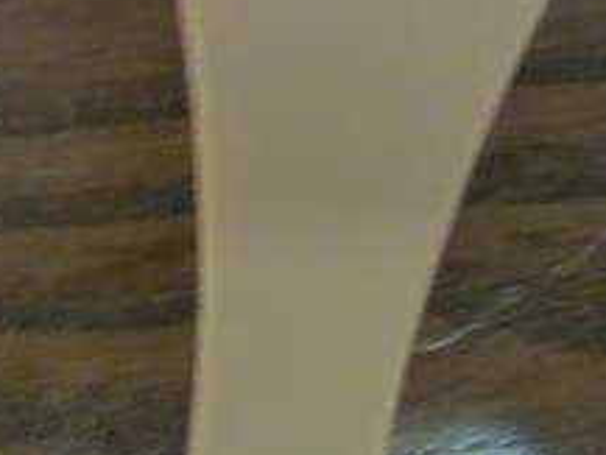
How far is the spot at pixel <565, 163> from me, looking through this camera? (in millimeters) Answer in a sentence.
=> The distance between the camera and the spot at pixel <565, 163> comes out to 89 mm.
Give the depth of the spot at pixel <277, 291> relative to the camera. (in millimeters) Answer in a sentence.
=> The spot at pixel <277, 291> lies at roughly 79 mm from the camera.
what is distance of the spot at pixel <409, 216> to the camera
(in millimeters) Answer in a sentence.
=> The depth of the spot at pixel <409, 216> is 77 mm.
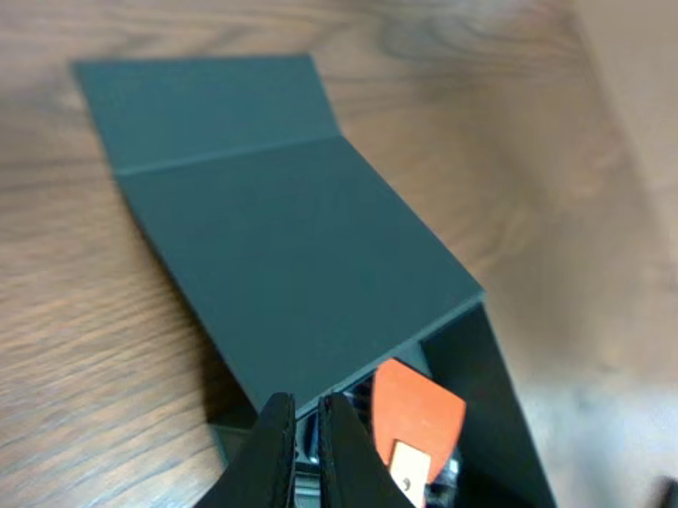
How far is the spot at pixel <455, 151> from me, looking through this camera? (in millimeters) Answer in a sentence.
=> The distance between the camera and the spot at pixel <455, 151> comes out to 520 mm.
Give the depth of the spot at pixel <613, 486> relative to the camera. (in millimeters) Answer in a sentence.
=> The spot at pixel <613, 486> lies at roughly 552 mm from the camera.
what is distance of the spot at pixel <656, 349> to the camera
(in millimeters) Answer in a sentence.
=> The depth of the spot at pixel <656, 349> is 717 mm.
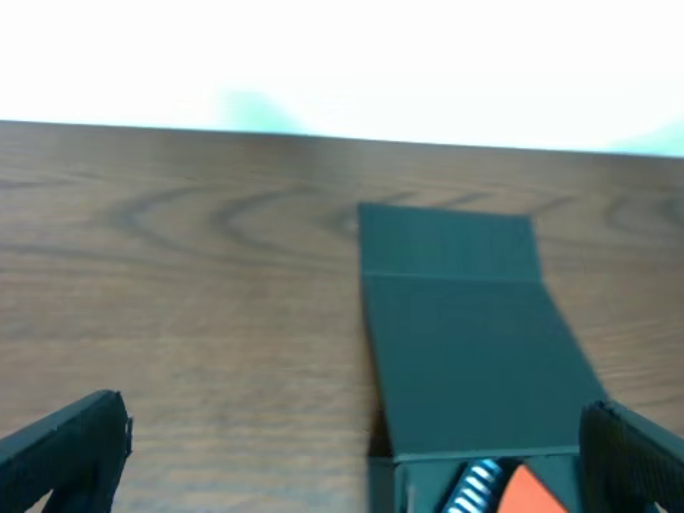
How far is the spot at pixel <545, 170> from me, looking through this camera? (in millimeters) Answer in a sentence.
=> The distance between the camera and the spot at pixel <545, 170> comes out to 556 mm.
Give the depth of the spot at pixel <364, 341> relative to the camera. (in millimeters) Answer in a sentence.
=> The spot at pixel <364, 341> lies at roughly 431 mm from the camera.
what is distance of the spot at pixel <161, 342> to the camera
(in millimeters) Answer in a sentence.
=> The depth of the spot at pixel <161, 342> is 397 mm.
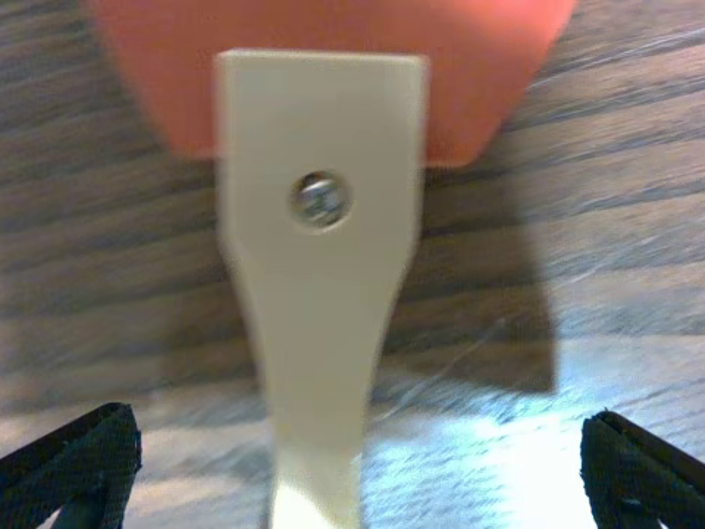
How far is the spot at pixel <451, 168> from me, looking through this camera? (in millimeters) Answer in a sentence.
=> The distance between the camera and the spot at pixel <451, 168> comes out to 98 mm.
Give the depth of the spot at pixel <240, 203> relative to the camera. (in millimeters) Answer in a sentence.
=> The spot at pixel <240, 203> lies at roughly 84 mm from the camera.
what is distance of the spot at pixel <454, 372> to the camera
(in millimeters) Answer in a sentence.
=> The depth of the spot at pixel <454, 372> is 107 mm.
